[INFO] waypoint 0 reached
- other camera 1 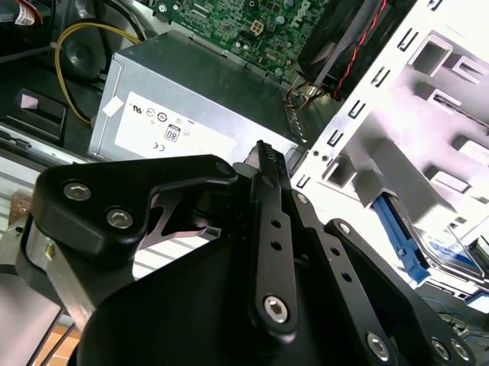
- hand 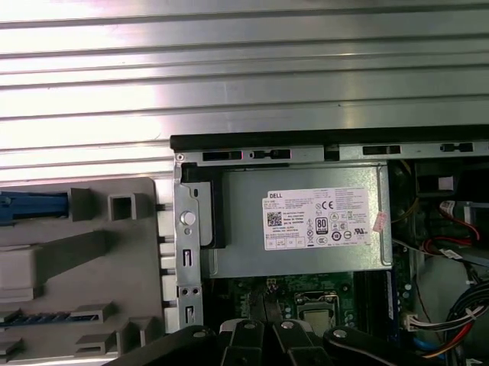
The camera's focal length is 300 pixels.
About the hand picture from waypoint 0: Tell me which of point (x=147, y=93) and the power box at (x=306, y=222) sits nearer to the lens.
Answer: The power box at (x=306, y=222).
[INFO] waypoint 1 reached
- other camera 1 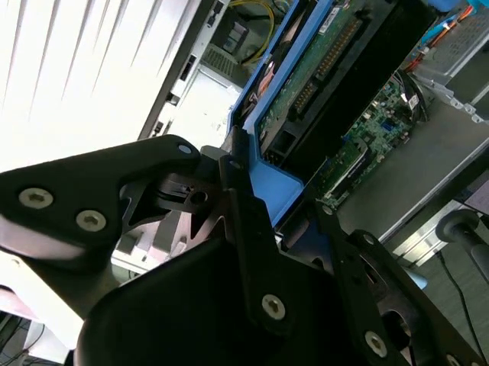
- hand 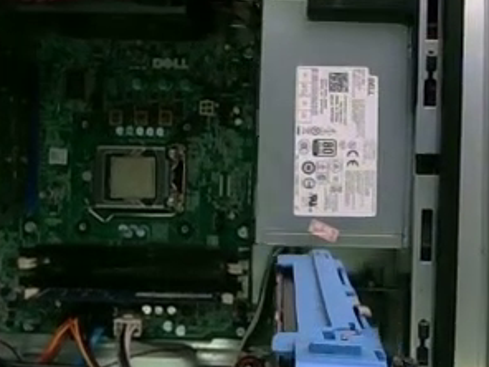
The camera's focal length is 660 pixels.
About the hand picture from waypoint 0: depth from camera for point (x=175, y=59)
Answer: ~37.5 cm.
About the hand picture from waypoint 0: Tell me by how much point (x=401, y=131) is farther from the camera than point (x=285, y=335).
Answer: ~10.2 cm.
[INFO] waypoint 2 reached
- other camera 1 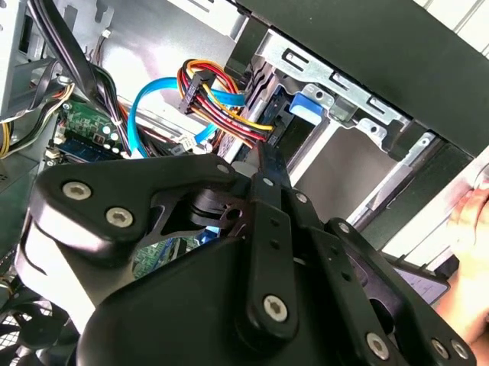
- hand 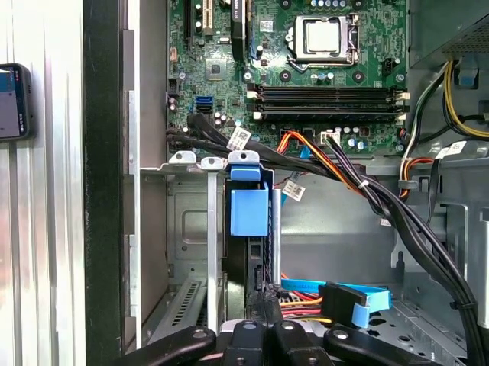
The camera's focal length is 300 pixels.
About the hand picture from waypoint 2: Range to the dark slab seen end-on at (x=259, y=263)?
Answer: ~17.5 cm.
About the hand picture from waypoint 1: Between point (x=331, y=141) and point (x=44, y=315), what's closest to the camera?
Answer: Point (x=331, y=141).
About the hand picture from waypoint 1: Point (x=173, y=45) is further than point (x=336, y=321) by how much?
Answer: ~31.0 cm.
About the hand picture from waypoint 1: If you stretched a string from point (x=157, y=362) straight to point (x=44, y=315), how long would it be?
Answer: ~9.1 cm.
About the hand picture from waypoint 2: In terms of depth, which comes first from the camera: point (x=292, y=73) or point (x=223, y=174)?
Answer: Point (x=223, y=174).
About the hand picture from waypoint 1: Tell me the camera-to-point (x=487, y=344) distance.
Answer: ~49.3 cm.
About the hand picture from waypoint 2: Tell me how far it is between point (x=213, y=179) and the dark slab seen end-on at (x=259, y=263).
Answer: ~5.5 cm.
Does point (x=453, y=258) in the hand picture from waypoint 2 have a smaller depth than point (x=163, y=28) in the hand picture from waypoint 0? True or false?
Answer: True.
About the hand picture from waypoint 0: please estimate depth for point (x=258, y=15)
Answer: ~37.9 cm.
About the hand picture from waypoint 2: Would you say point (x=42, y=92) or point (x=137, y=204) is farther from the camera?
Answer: Point (x=42, y=92).
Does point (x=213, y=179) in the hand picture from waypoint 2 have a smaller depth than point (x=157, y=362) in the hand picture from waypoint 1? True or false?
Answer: True.
